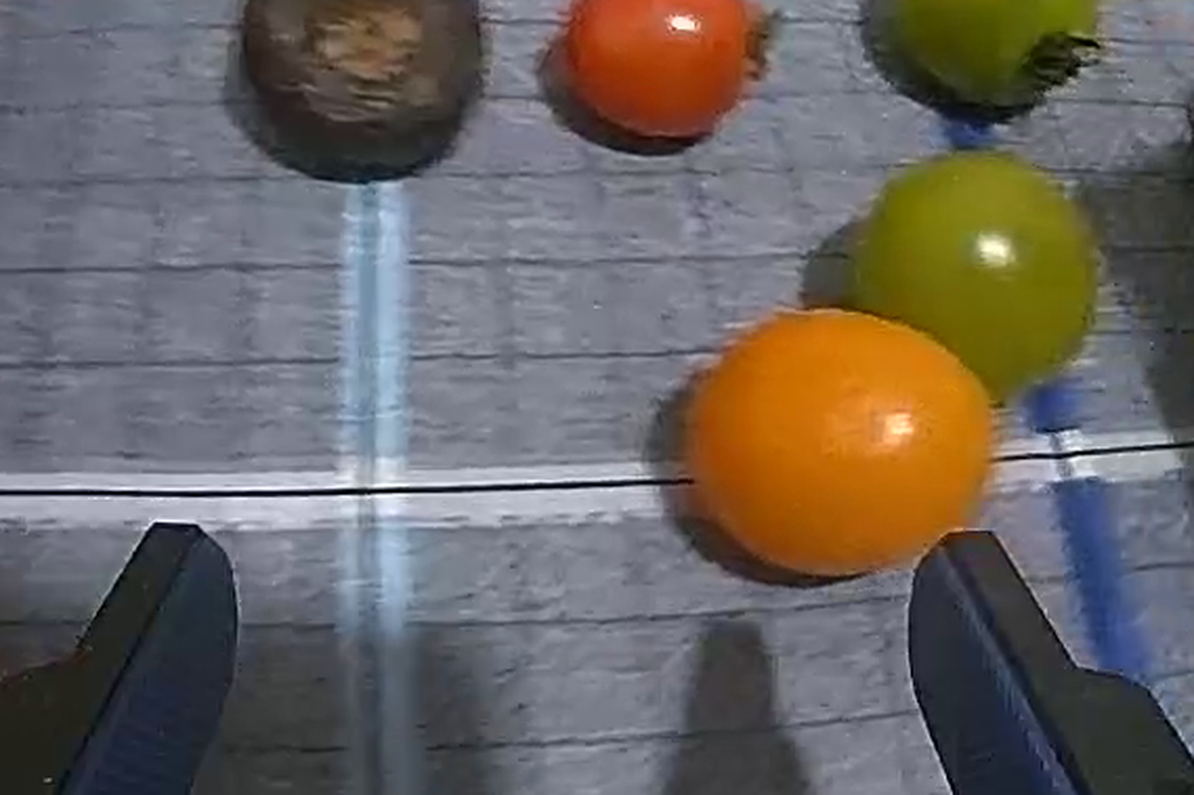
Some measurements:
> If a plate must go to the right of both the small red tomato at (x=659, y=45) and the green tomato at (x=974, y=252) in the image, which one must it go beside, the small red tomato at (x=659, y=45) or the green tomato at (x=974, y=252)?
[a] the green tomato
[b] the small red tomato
a
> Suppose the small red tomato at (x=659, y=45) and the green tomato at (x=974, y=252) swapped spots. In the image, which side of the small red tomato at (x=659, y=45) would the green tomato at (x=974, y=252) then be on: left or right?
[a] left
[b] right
a
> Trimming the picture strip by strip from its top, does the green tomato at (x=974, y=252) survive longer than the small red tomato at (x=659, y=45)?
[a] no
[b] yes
b
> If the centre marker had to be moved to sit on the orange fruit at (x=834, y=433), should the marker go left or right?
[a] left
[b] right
b
